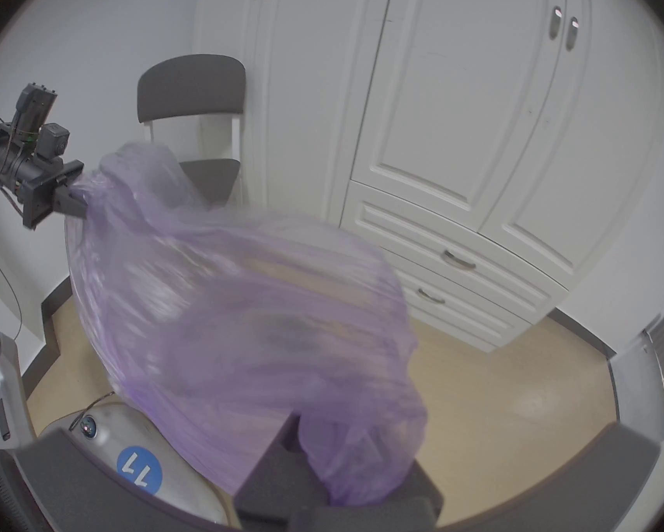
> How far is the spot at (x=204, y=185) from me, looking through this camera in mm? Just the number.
457
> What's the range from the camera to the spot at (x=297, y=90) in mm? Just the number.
470
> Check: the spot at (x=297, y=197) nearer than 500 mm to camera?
No
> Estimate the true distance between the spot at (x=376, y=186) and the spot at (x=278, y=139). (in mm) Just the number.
364
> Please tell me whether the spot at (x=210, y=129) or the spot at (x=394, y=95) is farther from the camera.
spot at (x=210, y=129)
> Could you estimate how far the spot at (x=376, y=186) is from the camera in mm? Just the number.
553
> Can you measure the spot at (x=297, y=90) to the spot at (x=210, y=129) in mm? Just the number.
480
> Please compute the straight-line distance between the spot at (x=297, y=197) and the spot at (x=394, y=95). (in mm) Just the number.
455
